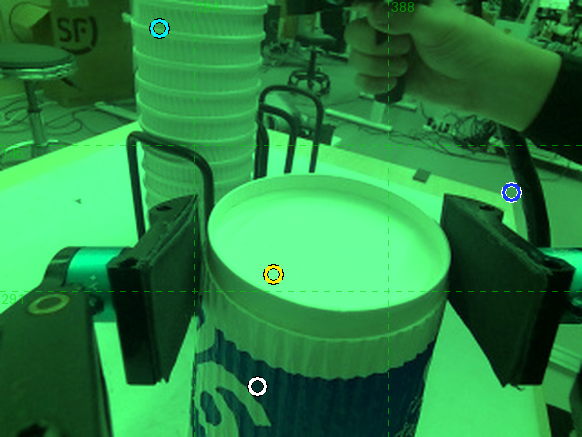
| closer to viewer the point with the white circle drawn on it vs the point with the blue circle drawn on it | The point with the white circle drawn on it. |
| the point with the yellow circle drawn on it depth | 8.0 cm. |
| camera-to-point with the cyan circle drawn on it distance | 20.7 cm. |
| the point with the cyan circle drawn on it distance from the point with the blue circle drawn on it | 228.2 cm. |
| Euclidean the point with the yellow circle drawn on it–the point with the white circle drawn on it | 2.3 cm. |
